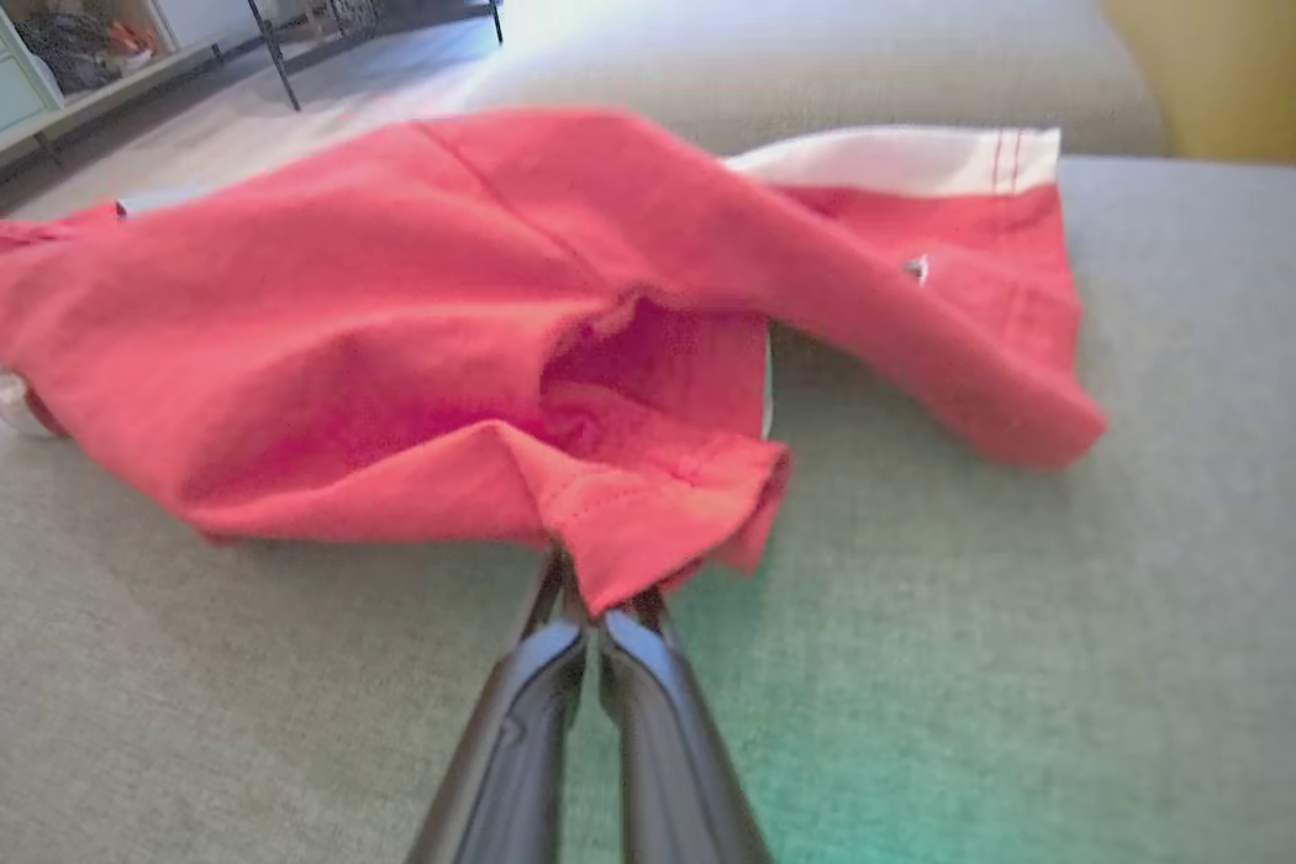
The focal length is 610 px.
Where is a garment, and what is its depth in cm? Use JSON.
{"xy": [415, 343], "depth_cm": 11.8}
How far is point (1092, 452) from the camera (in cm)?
13.5
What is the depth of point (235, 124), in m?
1.85
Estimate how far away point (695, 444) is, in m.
0.13
